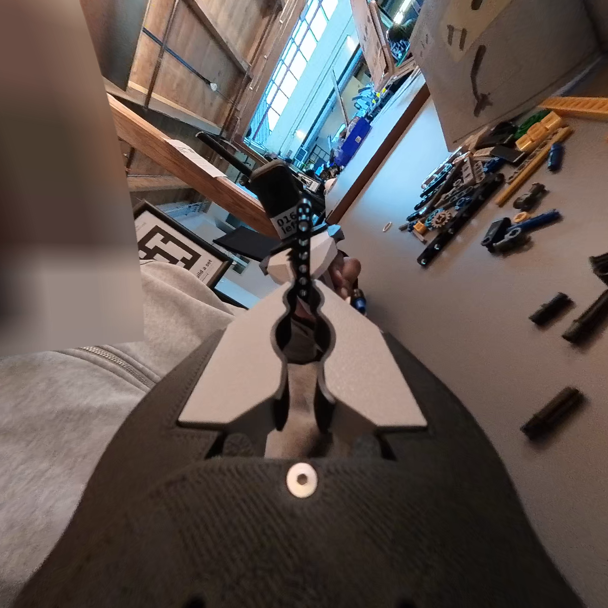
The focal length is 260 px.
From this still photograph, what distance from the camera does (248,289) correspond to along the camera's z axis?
15.577 feet

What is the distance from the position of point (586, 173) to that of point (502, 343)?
0.108 m

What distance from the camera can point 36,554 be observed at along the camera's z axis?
13.8 centimetres

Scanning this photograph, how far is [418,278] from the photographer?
0.228 meters

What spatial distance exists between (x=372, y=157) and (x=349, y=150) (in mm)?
1303

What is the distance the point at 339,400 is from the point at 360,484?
2.2cm

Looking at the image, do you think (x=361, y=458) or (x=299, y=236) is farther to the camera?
(x=299, y=236)

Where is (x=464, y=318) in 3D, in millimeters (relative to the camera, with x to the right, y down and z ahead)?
(98, 9, 156)

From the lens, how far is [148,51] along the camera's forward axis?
9.962 ft

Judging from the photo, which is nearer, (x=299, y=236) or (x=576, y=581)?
(x=576, y=581)

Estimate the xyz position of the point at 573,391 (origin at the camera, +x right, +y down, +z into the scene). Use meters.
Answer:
(0.095, 0.031, 0.090)

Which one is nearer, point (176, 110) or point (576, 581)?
point (576, 581)

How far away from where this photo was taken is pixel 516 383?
11.1 centimetres

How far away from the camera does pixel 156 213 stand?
760 mm

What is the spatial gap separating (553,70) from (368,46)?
1.310 metres

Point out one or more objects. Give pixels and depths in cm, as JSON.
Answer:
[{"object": "part-built assembly", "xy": [460, 196], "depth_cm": 22.6}, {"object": "grey box", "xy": [493, 50], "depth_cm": 20.5}]

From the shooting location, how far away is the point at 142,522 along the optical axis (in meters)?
0.044

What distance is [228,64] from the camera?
4567 millimetres
